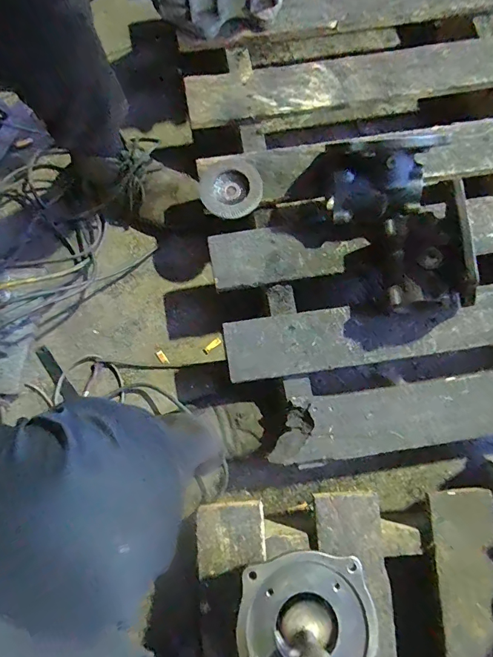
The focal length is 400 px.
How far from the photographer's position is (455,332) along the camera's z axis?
598 millimetres

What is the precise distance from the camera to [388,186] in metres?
0.563

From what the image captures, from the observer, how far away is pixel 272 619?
0.452 m

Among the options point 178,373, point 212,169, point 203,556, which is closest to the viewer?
point 203,556

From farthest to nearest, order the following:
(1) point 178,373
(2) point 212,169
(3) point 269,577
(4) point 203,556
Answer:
(1) point 178,373 > (2) point 212,169 > (4) point 203,556 > (3) point 269,577

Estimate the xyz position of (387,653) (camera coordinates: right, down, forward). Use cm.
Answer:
(18.5, 42.4, 52.5)

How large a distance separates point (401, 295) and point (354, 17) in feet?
1.747

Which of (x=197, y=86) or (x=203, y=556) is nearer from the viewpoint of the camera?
(x=203, y=556)

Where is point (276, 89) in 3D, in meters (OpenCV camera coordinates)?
(0.050, -0.401, 0.669)

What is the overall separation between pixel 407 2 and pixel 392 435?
747mm

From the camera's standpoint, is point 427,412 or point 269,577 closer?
point 269,577

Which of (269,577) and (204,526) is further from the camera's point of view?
(204,526)

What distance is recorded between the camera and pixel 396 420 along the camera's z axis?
1.874 ft

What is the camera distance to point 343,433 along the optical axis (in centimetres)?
56.6

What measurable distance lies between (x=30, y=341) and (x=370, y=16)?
829mm

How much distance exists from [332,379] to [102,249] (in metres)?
0.477

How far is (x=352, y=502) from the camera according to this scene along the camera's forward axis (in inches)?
21.75

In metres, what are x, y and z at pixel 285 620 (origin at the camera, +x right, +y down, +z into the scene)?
(0.045, 0.335, 0.461)

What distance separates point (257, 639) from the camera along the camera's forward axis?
0.444m

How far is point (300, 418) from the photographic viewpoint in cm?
57.6

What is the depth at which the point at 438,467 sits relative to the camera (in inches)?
26.75

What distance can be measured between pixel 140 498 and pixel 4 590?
0.269 ft

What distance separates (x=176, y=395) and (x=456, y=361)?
46.5 centimetres
